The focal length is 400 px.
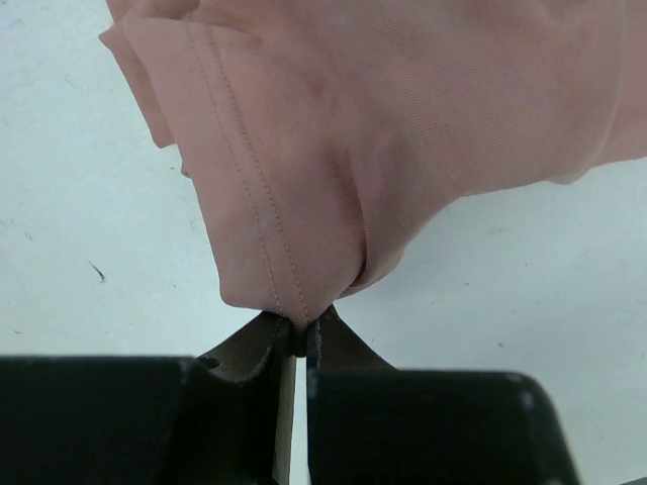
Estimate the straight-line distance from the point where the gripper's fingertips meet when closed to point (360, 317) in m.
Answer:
0.10

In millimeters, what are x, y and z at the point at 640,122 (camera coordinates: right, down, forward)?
(147, -57, 181)

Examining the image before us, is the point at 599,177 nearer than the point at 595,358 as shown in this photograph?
Yes

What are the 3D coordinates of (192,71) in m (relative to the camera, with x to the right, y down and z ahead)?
(-0.049, -0.066, 0.150)

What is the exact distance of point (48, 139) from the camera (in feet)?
0.64

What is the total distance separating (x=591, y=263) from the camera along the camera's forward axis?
8.89 inches

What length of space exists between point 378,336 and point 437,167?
0.402 ft

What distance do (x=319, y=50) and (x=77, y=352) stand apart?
8.92 inches

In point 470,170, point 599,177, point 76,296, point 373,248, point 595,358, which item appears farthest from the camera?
point 595,358

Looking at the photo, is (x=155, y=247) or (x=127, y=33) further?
(x=155, y=247)

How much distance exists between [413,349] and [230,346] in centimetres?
18.3

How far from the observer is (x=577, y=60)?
166 millimetres

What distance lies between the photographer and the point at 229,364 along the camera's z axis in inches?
2.94

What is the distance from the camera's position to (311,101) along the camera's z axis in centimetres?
15.1

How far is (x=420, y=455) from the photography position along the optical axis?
0.03 meters

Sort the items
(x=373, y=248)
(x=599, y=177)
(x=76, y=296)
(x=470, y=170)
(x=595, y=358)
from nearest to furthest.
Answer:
(x=373, y=248)
(x=470, y=170)
(x=599, y=177)
(x=76, y=296)
(x=595, y=358)

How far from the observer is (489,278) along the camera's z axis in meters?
0.23

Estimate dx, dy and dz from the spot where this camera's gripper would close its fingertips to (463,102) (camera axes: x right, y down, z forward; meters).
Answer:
(0.062, -0.074, 0.007)

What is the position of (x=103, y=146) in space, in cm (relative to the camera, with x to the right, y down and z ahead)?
(-11.0, -5.0, 19.7)

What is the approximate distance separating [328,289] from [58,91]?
0.547ft

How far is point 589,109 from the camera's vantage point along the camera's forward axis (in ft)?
0.56

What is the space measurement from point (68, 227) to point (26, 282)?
1.81 inches

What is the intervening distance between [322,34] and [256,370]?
0.14 metres

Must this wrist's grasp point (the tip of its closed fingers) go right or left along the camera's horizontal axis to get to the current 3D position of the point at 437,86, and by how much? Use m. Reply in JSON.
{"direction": "right", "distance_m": 0.051}

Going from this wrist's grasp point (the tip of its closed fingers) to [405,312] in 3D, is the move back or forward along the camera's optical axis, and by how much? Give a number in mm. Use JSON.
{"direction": "forward", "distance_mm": 87}

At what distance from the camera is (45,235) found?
0.21 metres

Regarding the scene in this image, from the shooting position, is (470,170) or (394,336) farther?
(394,336)
